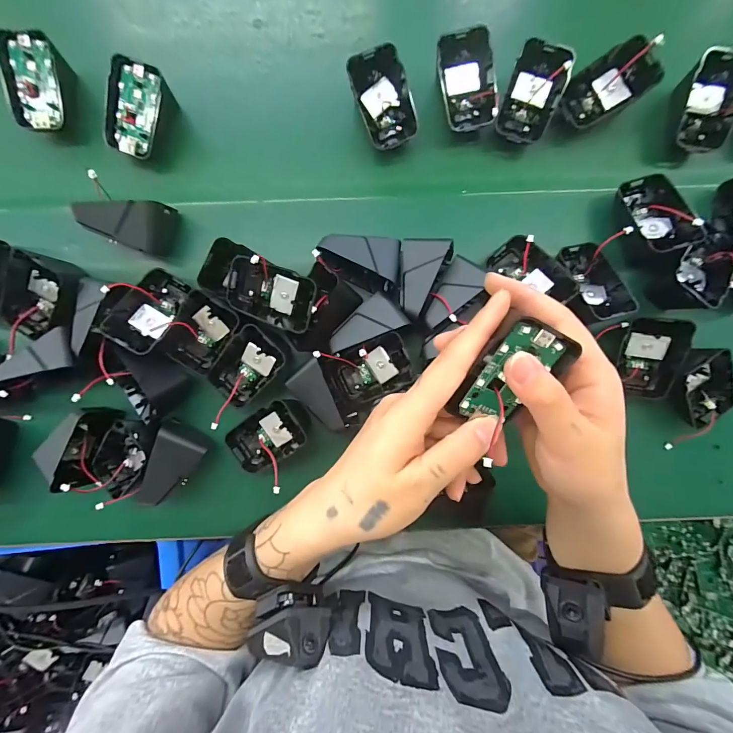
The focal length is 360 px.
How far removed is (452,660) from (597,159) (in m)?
0.427

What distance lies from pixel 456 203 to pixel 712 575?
725 millimetres

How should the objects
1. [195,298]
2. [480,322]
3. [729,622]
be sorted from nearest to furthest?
1. [480,322]
2. [195,298]
3. [729,622]

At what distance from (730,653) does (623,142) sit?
2.615 feet

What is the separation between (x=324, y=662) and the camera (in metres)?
0.209

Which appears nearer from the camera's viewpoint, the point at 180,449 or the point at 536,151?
the point at 180,449

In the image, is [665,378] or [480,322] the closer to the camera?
[480,322]

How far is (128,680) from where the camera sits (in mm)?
228

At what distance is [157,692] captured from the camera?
222mm

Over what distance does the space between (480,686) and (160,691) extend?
0.194 metres

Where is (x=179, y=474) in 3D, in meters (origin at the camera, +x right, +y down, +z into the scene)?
(-0.151, 0.087, 0.292)

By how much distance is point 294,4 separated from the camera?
0.329m

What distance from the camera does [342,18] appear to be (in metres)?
0.328

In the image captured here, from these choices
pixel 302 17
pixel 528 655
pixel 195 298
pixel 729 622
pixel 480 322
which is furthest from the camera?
pixel 729 622

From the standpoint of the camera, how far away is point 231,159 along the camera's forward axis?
0.326 m

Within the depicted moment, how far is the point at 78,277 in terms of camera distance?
0.291m

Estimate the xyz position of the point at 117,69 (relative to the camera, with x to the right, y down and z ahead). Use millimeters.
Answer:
(-201, -240, 292)

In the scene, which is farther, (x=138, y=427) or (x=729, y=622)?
(x=729, y=622)

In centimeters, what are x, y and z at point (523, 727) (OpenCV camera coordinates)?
(8.2, 18.8, 18.8)

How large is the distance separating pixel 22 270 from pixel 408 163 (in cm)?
33.6

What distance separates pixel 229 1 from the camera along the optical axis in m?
0.330

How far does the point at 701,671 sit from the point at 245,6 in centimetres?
66.4

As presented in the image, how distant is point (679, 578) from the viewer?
596 mm
